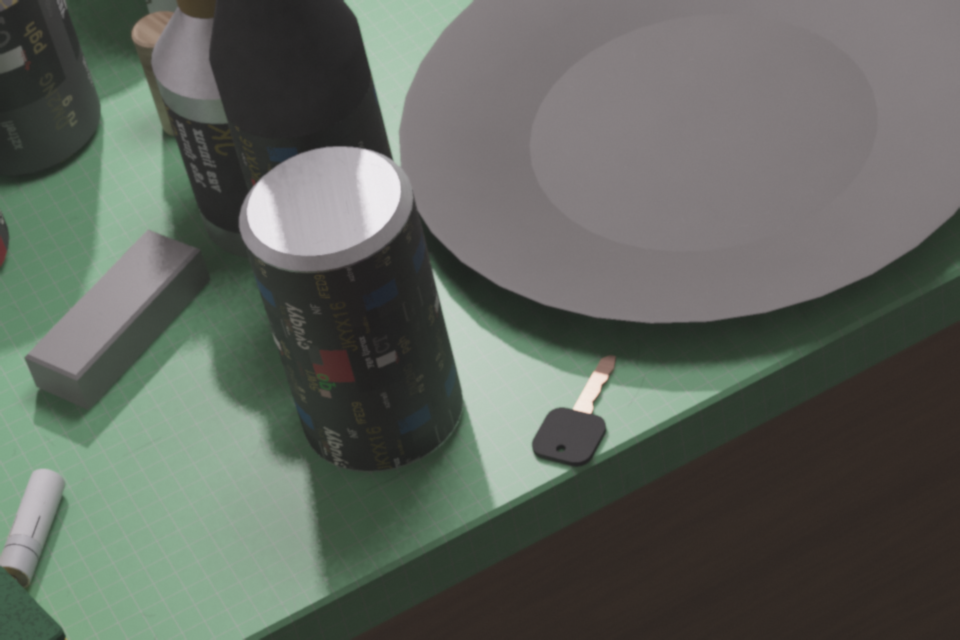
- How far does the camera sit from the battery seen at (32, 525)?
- 1045 mm
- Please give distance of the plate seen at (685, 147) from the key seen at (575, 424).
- 161 mm
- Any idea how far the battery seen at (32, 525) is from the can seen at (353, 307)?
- 168 mm
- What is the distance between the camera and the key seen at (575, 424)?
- 1050 mm
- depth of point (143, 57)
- 1182 mm
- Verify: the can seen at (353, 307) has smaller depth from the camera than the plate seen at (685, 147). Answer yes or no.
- yes
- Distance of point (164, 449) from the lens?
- 1081 mm
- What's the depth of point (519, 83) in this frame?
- 1189 mm
